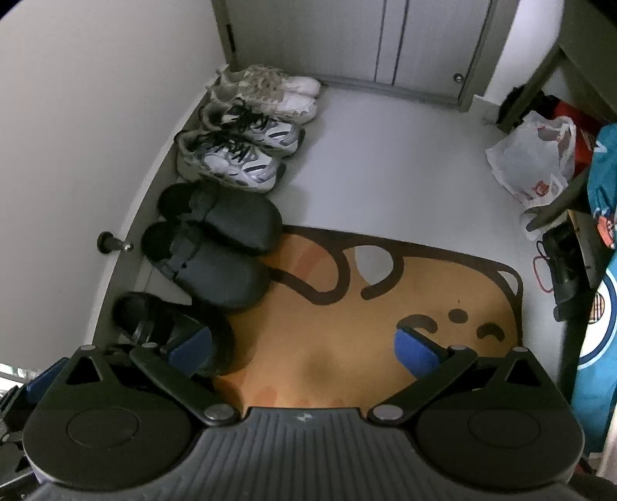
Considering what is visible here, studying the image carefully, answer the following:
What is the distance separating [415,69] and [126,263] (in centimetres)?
89.7

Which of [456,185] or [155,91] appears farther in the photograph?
[456,185]

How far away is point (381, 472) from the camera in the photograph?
41mm

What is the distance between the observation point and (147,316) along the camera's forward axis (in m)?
0.395

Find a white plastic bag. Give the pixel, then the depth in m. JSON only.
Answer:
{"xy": [532, 154], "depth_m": 0.485}

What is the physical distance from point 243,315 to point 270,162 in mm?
304

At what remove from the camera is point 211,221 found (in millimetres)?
496

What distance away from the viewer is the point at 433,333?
47.8 centimetres

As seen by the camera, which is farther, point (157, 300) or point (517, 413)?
point (157, 300)

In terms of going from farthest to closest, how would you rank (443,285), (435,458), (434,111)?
(434,111)
(443,285)
(435,458)

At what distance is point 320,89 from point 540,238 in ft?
2.473

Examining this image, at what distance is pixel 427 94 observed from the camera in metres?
0.717

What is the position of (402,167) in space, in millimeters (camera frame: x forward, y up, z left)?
(634, 230, -220)

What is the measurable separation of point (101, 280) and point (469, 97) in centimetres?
105.6

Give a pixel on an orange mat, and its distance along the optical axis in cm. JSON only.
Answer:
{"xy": [366, 309], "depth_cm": 50.1}

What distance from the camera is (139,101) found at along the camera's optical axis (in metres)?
0.439

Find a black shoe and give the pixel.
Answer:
[169,331]

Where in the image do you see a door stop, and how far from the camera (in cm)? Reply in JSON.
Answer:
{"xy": [112, 244], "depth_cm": 43.1}

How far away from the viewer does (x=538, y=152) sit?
18.39 inches

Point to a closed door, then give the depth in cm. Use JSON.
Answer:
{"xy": [385, 34], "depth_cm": 56.9}

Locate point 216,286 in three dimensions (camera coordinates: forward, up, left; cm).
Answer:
(46.2, -3.8, 15.6)

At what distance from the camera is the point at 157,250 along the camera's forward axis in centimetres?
51.1
